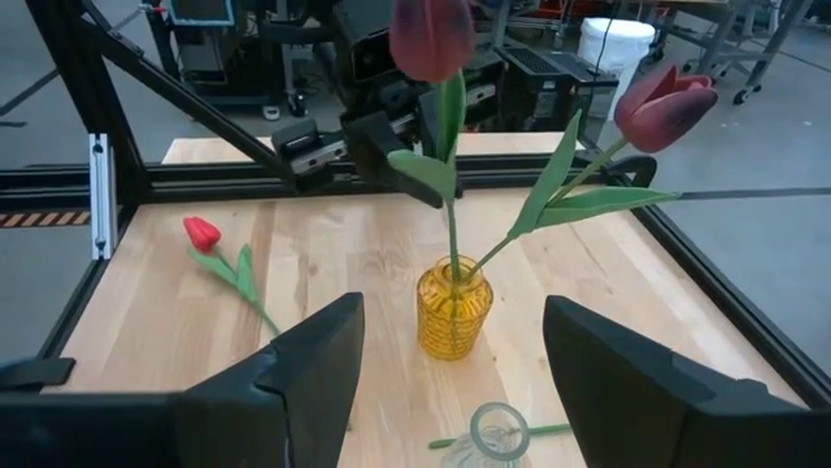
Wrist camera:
Would it be wrong to say the red tulip at <668, 102> is in the right half of the picture?
Answer: No.
Would a camera move just long enough to touch the yellow vase at <451, 319> be too short to touch the red tulip at <668, 102>?
Answer: No.
Would sliding the red tulip at <668, 102> leftward in the image start closing the horizontal gap to the green stem at <436, 446>?
Answer: Yes.
Would the red tulip at <668, 102> need a longer hook than the green stem at <436, 446> to pull it in to the camera?
Answer: No.
